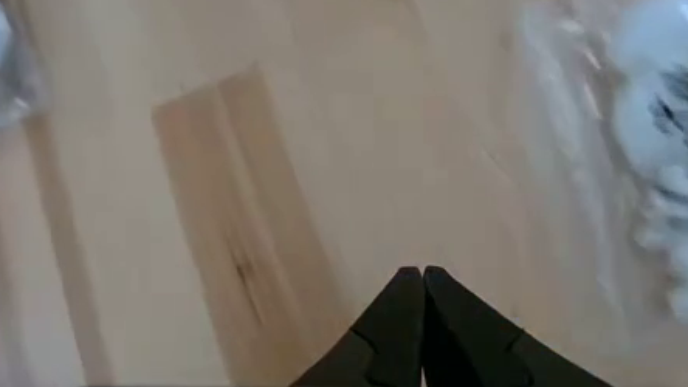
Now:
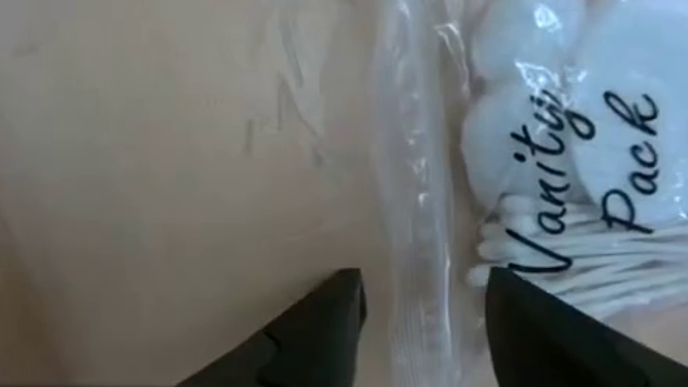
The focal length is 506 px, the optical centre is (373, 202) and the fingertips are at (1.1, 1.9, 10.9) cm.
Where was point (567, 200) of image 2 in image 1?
out of view
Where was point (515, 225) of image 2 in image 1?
[675, 190]
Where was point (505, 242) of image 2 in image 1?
[668, 206]
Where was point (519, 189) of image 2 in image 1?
[673, 159]
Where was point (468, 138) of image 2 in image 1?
[618, 122]
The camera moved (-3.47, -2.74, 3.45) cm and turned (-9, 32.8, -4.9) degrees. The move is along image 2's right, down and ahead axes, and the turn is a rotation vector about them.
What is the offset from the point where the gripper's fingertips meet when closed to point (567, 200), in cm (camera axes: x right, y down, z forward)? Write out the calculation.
Same point in image 1: out of view, so can't triangulate
Estimated depth ≈ 10.5 cm
Right of the camera = (x - centre x) * depth / focal length = (567 - 373) * 10.5 / 506 = 4.0 cm
Down from the camera = (y - centre y) * depth / focal length = (200 - 202) * 10.5 / 506 = 0.0 cm
Offset = (right, down, depth) - fingertips = (4.0, 0.0, 10.5) - (1.1, 1.9, 10.9) = (2.9, -1.9, -0.4) cm
Between the fingers? no
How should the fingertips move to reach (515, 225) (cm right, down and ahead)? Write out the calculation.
Same point in image 1: (675, 190)
Lens distortion: small
Without the rotation = (675, 190) rotated by (9, -32.8, 4.9) degrees = (360, 126)
Shift in x = 360 - 515 = -155 px
Pixels from centre = 360 - 373 = -13 px
Depth = (focal length * move right - pixels from centre * move ahead) / shift = (506 * (-3.47) - (-13) * 3.45) / (-155) = (-1755.82 - (-44.85)) / (-155) = -1710.97 / (-155) = 11.0 cm
Right of the camera = (x - centre x) * depth / focal length = (515 - 373) * 11.0 / 506 = 3.1 cm
Down from the camera = (y - centre y) * depth / focal length = (225 - 202) * 11.0 / 506 = 0.5 cm
Offset = (right, down, depth) - fingertips = (3.1, 0.5, 11.0) - (1.1, 1.9, 10.9) = (2.0, -1.4, 0.1) cm
Between the fingers? maybe
